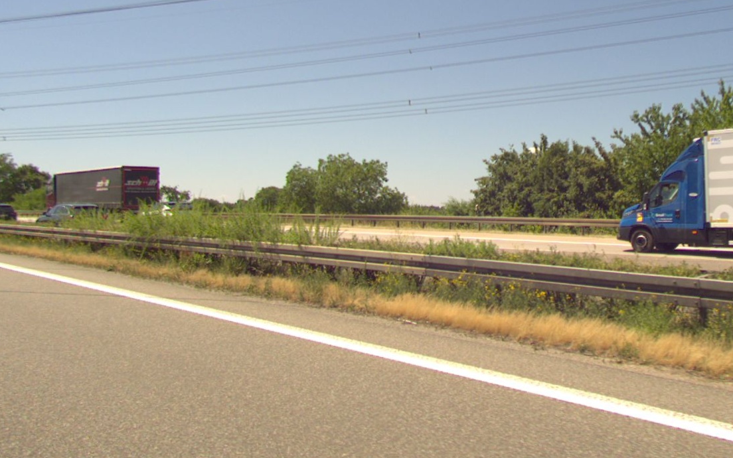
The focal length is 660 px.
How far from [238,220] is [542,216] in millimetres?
22390

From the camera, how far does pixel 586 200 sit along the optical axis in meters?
31.8

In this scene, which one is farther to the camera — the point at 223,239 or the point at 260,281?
the point at 223,239

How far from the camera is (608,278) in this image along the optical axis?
23.5 feet

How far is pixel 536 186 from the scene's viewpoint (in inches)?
1332

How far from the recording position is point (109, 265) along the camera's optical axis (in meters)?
16.3

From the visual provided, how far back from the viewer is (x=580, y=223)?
27.8m

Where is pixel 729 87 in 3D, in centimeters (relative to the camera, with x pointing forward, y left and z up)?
(3009, -1775, 670)

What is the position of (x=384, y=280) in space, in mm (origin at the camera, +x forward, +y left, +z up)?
(11087, -335, -825)

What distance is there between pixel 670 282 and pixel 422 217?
3292 cm

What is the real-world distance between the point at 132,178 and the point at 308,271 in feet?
125

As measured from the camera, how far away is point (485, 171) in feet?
122

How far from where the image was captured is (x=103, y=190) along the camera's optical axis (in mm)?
50772

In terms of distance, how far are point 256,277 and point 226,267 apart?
1107 mm

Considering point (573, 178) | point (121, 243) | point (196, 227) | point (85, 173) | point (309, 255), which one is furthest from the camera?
point (85, 173)

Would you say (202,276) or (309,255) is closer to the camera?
(309,255)

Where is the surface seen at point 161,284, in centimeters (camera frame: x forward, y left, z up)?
(1306, 374, -97)

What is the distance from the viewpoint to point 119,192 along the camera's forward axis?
48924 mm

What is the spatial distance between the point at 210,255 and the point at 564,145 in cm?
2598

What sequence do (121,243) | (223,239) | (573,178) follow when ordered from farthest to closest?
(573,178), (121,243), (223,239)

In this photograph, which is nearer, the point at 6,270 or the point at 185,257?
the point at 185,257

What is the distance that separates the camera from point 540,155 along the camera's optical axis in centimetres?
3662

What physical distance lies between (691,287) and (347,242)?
6.13 meters
